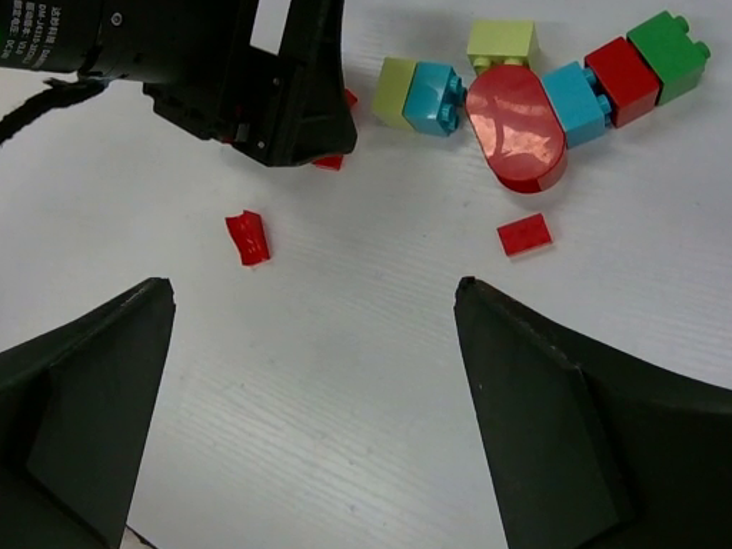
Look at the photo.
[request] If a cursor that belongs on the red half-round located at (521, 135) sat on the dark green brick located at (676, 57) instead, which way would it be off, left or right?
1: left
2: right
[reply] 2
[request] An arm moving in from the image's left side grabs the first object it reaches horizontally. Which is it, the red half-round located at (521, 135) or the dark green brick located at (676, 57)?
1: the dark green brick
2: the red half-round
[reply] 2
